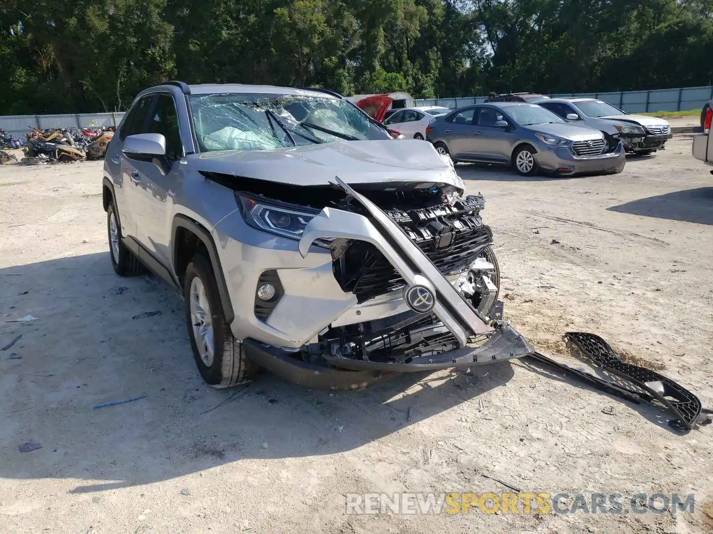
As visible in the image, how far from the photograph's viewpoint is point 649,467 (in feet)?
9.52

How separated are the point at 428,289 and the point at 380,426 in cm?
87

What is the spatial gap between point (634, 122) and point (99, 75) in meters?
39.3

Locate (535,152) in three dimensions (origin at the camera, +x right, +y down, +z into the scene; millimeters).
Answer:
(3689, -2360, 12156)

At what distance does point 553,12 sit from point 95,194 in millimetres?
50175

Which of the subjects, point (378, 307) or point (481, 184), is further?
point (481, 184)

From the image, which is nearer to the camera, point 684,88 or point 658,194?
point 658,194

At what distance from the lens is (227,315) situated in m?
3.27

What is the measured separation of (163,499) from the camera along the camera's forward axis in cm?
278

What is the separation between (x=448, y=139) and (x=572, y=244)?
788 centimetres

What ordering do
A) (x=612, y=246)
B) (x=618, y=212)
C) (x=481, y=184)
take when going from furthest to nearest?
(x=481, y=184), (x=618, y=212), (x=612, y=246)

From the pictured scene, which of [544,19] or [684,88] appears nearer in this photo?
[684,88]

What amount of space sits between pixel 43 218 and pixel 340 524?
892cm

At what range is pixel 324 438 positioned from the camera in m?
3.24

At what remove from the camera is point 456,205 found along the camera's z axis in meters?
3.66

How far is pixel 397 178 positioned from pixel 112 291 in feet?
11.8

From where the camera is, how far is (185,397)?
3707 millimetres

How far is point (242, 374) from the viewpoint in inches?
140

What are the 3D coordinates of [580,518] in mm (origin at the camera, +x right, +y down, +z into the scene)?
(987, 1106, 2600)

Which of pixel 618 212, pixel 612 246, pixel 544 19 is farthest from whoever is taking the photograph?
pixel 544 19

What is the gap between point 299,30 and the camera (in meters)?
43.3

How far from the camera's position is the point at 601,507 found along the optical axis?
2656mm

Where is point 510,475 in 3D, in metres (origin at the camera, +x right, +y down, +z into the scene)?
(0.75, 1.02, 2.88)
